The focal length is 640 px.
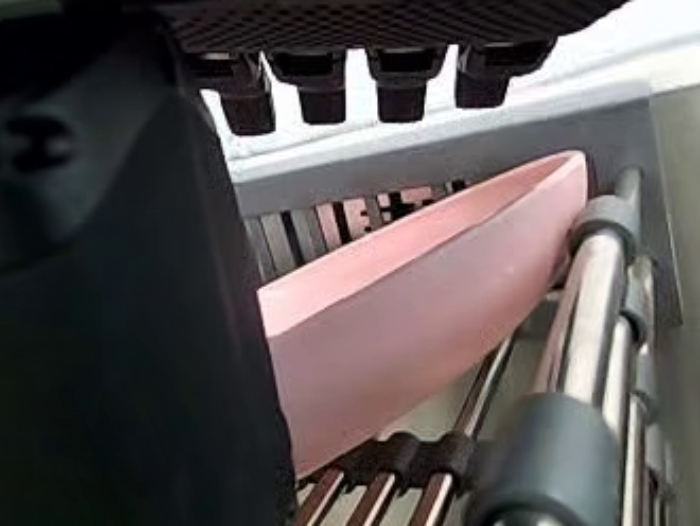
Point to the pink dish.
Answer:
(412,291)

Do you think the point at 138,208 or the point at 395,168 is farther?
the point at 395,168

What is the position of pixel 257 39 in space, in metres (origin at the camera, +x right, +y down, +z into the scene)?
(-0.012, -0.028, 0.080)

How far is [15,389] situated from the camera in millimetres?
50

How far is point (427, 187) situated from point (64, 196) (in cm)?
19.4

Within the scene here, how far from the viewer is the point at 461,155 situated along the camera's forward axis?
8.66 inches

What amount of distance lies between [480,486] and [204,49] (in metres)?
0.064

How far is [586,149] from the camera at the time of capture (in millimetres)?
206

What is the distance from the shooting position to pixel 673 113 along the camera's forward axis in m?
0.193

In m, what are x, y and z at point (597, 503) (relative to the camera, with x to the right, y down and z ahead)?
(0.026, 0.025, 0.070)

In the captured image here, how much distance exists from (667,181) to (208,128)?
0.578 feet

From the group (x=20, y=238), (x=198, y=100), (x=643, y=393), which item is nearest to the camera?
(x=20, y=238)

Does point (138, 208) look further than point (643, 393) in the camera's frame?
No

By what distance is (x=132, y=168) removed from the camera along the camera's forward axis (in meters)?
0.053

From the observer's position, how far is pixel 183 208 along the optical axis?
5.8 centimetres

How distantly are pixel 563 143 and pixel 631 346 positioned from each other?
0.112m

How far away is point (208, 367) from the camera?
6.1 centimetres

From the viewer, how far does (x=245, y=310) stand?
68 millimetres
